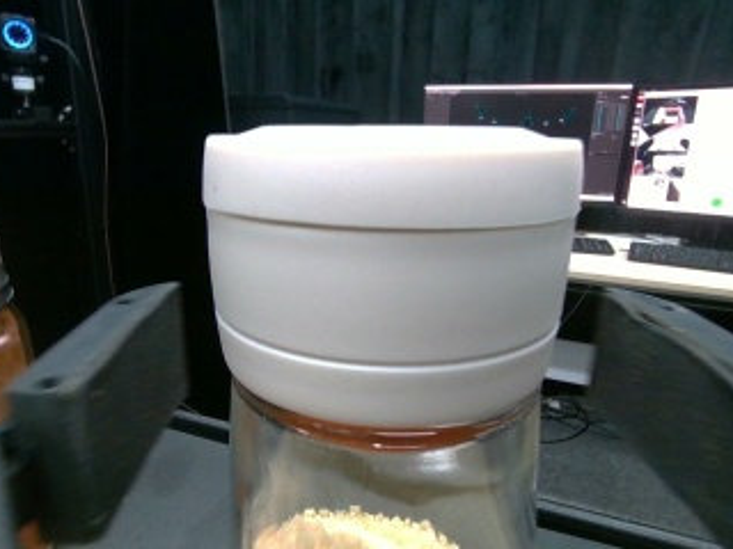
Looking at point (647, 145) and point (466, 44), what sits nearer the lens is point (647, 145).
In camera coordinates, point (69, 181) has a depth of 1.2 m.
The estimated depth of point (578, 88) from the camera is 1.7 m.
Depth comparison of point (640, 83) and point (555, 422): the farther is point (555, 422).
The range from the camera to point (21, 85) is 1.1 m.
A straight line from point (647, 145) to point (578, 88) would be 0.3 m long.
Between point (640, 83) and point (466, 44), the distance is 0.6 m.
